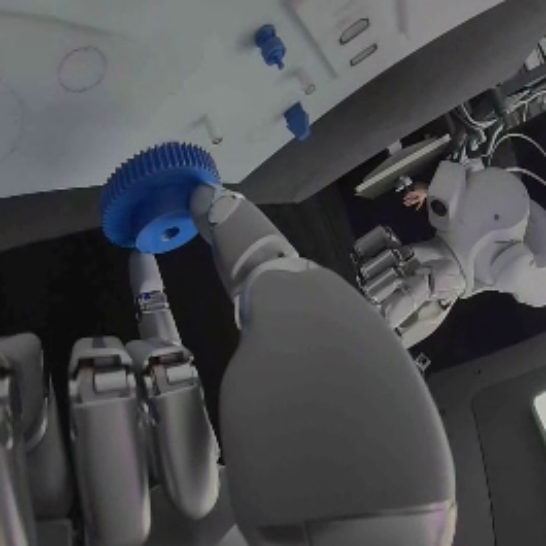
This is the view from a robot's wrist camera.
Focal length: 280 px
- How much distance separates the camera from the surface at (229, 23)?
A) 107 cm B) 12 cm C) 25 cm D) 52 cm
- B
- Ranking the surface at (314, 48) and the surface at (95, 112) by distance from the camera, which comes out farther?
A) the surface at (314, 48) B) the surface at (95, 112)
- A
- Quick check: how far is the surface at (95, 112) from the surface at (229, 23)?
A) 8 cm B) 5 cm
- A
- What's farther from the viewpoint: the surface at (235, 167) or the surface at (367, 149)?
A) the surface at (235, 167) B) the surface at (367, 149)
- B
